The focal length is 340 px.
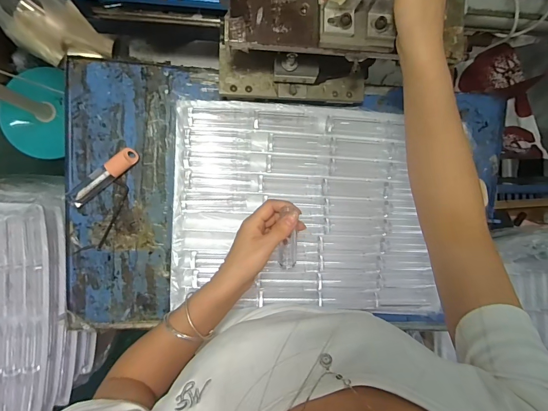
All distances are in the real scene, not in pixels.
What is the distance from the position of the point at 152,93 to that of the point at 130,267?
26.4 cm

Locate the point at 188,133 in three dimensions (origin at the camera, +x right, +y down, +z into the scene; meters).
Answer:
(-0.116, -0.097, 0.455)

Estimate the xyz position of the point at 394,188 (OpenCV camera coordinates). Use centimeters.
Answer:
(17.5, -2.5, 49.0)

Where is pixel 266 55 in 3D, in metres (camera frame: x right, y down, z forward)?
(-0.011, -0.200, 0.447)

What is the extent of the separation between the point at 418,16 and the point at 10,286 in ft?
2.386

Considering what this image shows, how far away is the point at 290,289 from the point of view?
1.670ft

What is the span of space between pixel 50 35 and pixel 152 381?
20.25 inches

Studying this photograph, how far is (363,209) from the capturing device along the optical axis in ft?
1.639

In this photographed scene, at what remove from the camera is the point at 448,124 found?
0.323 meters

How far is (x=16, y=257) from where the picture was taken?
1.950 feet

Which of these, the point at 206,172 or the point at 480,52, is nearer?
the point at 206,172

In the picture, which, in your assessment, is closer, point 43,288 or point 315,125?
point 315,125

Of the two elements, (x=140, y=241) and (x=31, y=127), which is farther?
(x=31, y=127)

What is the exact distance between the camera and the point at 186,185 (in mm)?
464

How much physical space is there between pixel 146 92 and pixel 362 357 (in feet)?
1.457

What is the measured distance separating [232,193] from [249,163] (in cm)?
4.9

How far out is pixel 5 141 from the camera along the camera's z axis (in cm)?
104.0

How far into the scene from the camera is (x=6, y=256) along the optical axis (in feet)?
1.934

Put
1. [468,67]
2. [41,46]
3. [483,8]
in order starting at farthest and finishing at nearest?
[468,67], [41,46], [483,8]

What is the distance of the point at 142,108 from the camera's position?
1.605 ft

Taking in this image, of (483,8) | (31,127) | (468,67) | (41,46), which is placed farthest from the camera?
(31,127)

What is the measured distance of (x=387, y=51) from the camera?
13.71 inches

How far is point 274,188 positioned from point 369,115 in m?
0.174
